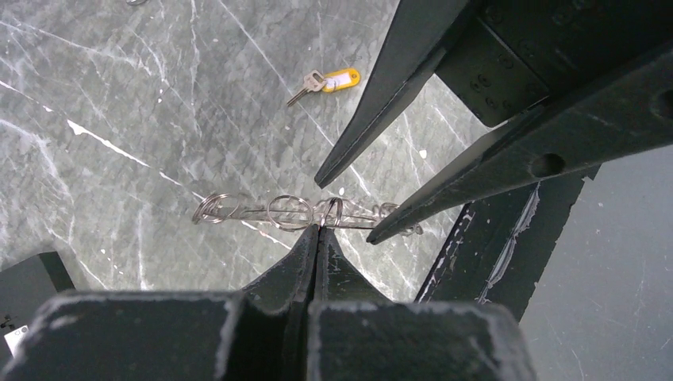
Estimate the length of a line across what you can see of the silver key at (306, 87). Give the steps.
True span ≈ 4.9 cm
Opposite edges: (289, 100), (322, 76)
Span in the image = √((322 − 289)² + (100 − 76)²) = 41 px
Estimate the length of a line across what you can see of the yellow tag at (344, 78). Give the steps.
True span ≈ 4.1 cm
Opposite edges: (325, 83), (358, 75)
Span in the image = √((358 − 325)² + (83 − 75)²) = 34 px
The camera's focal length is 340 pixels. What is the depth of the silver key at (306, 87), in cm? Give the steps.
Distance = focal length × true span ÷ span in the image = 340 × 4.9 ÷ 41 = 40.6 cm
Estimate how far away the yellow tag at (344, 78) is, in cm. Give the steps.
Distance = focal length × true span ÷ span in the image = 340 × 4.1 ÷ 34 = 41.0 cm
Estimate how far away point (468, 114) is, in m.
0.413
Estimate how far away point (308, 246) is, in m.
0.115
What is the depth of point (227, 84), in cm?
38.9
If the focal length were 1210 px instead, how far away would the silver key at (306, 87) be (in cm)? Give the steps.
Distance = focal length × true span ÷ span in the image = 1210 × 4.9 ÷ 41 = 144.6 cm
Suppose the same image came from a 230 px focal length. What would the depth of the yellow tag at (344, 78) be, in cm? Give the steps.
Distance = focal length × true span ÷ span in the image = 230 × 4.1 ÷ 34 = 27.7 cm
